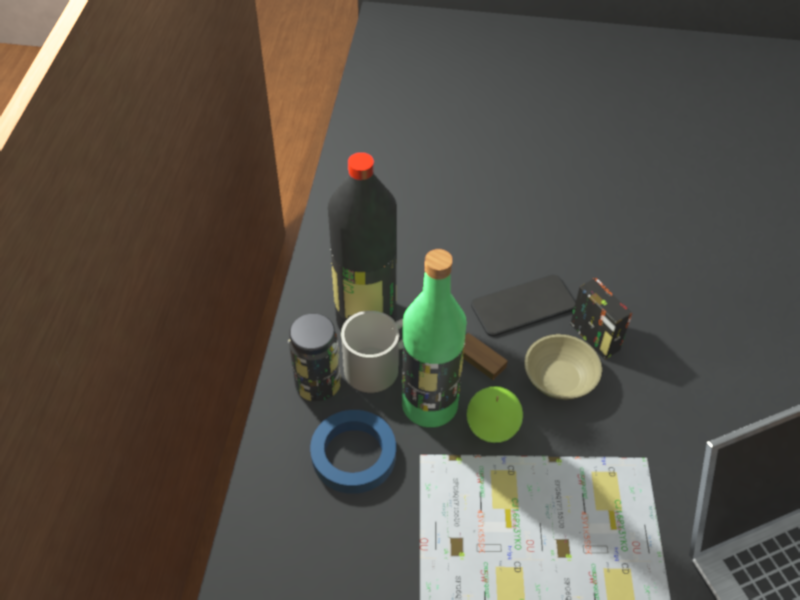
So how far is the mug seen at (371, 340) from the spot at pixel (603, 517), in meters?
about 0.39 m
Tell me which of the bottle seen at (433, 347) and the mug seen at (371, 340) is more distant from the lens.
the mug
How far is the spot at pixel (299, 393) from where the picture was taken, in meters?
about 1.29 m
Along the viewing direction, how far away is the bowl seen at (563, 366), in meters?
about 1.33 m
